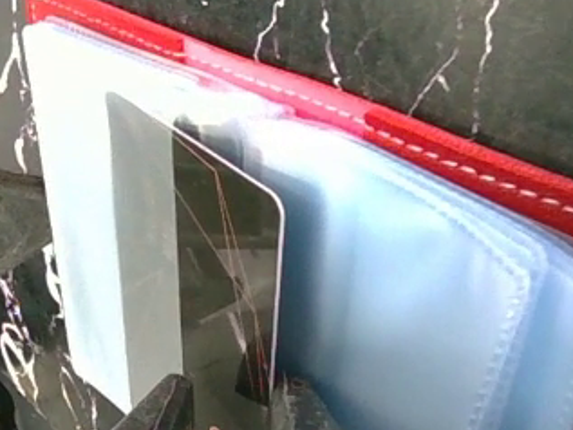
**The spot at pixel (51, 336) further away than the dark credit card at (230, 262)? Yes or no?**
Yes

**In this image, which is closer: the spot at pixel (497, 380) or the pale sheet at (89, 217)?**
The spot at pixel (497, 380)

**Please report the distance between the lens and the spot at pixel (304, 293).**
About 12.5 cm

**Distance of the dark credit card at (230, 262) relative to the pale sheet at (89, 217)?**
About 4.7 cm

